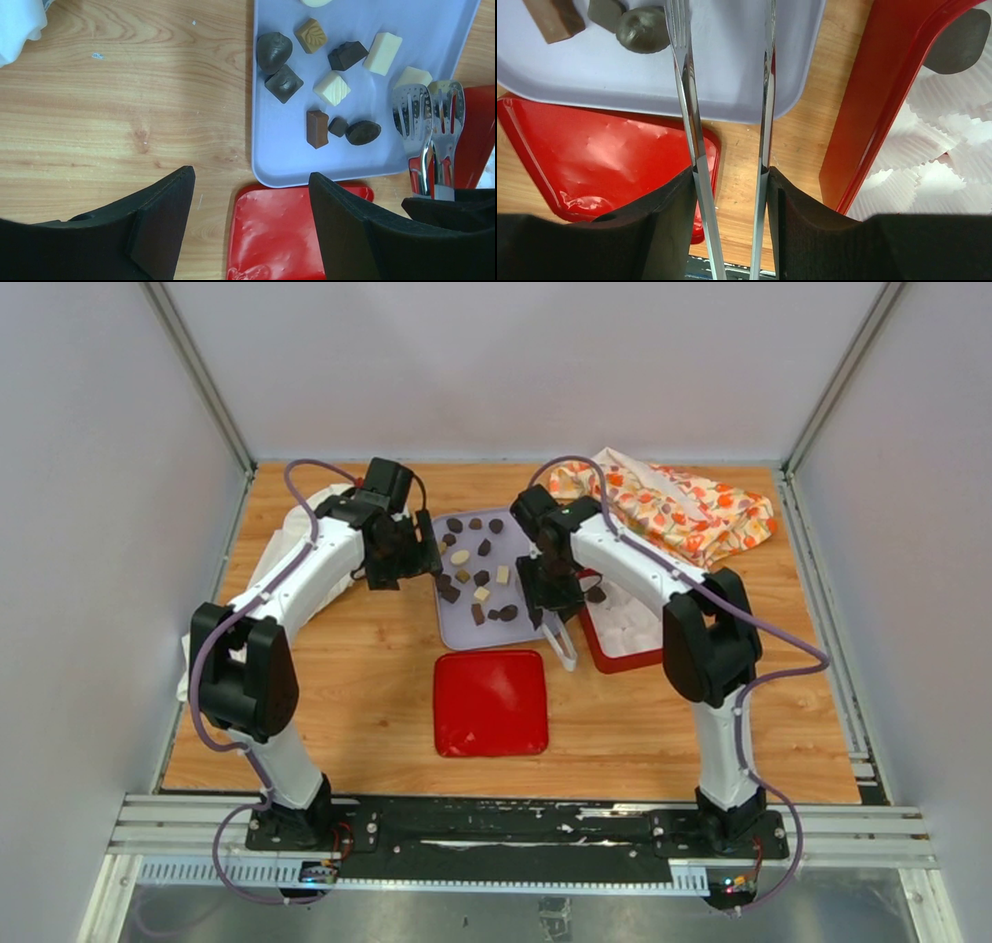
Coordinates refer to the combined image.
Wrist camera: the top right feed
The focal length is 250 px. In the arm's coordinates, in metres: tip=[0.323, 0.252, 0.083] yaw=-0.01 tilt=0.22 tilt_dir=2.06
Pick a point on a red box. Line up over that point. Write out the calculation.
Red box: at (871, 99)
Going straight down, the gripper lands at: (741, 127)
Gap right in the image ≈ 0.073 m
Gap up in the image ≈ 0.042 m
Image right, in the arm's axes = (cos(yaw), sin(yaw)) = (cos(-0.01), sin(-0.01)) = (1.000, -0.010)
Image up, in the arm's axes = (-sin(yaw), cos(yaw)) = (0.010, 1.000)
Move = gap right × image right + gap up × image up = 0.073 × (1.000, -0.010) + 0.042 × (0.010, 1.000) = (0.073, 0.041) m
Goal = tip + move = (0.323, 0.252) + (0.073, 0.041) = (0.396, 0.293) m
Length of the move = √(0.073² + 0.041²) = 0.084 m
Lined up before the move (within 0.02 m)? 0.084 ≥ 0.02, so no
